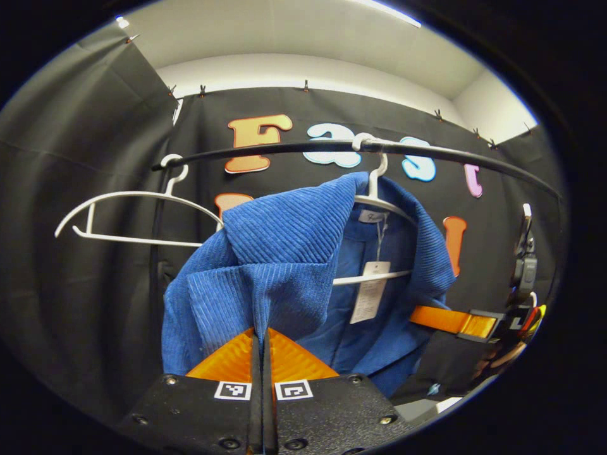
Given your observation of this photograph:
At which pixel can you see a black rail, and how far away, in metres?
(302, 148), 0.253 metres

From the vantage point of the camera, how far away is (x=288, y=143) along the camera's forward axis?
25.4 cm

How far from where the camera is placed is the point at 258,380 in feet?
0.216

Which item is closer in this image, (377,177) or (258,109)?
(377,177)

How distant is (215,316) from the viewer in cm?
10.7

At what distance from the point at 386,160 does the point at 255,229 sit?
0.648 feet

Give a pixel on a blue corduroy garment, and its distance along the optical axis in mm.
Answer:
[277,265], 121 mm

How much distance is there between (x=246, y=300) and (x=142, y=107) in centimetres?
94.9

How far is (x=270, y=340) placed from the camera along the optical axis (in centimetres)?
10.7

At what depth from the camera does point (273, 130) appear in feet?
2.429

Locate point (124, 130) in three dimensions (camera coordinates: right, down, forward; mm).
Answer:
(-621, -423, 435)

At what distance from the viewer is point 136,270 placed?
54.2 centimetres

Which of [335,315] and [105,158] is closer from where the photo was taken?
[335,315]

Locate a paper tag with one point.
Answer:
(370, 292)

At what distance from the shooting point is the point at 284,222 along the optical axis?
0.451 feet

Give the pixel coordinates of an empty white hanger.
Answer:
(138, 218)

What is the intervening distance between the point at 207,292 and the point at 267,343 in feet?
0.171

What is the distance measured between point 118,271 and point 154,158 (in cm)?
56.0

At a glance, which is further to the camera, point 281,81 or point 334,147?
point 281,81

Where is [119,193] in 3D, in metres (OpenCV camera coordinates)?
(-0.290, -0.068, 0.221)

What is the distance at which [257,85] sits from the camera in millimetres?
828
